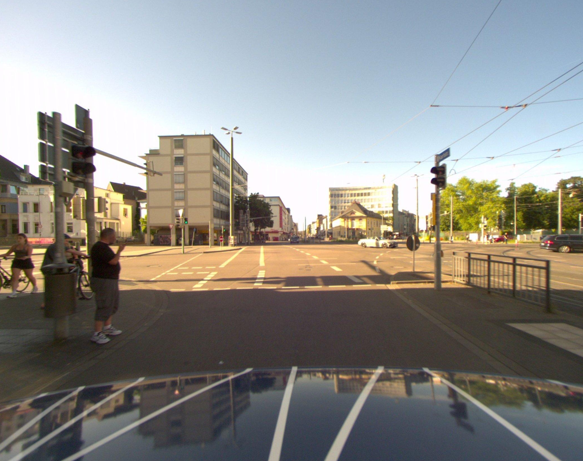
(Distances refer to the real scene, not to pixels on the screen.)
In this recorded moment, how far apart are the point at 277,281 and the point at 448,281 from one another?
221 inches

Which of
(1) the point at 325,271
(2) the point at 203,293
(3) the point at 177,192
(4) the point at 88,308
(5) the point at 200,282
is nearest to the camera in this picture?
(4) the point at 88,308

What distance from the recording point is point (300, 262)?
1492 cm

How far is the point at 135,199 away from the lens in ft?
261

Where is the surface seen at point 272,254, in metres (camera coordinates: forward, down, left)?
(21.06, 2.00, 1.60)

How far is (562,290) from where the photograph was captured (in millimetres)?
6946

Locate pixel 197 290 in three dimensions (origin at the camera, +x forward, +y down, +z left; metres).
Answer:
(8.26, 1.95, 3.05)

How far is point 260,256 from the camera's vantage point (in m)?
19.8

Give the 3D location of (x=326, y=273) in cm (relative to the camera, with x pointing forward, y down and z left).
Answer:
(1096, 185, -152)

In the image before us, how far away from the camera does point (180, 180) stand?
4566cm

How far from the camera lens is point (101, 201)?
171 feet

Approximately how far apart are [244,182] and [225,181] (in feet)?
54.4

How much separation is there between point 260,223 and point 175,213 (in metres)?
21.2

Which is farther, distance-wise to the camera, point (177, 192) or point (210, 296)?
point (177, 192)

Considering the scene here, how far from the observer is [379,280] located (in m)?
8.96

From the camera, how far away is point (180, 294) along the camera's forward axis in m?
7.87

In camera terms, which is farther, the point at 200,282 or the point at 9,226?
the point at 9,226

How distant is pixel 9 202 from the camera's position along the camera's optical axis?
165 feet

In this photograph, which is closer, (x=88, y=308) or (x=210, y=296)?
(x=88, y=308)

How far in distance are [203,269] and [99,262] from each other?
9749 mm

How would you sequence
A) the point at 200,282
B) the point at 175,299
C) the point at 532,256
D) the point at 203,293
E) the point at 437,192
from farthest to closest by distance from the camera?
the point at 532,256 → the point at 200,282 → the point at 203,293 → the point at 175,299 → the point at 437,192

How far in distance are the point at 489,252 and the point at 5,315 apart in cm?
2557

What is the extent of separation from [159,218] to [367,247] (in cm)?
3686
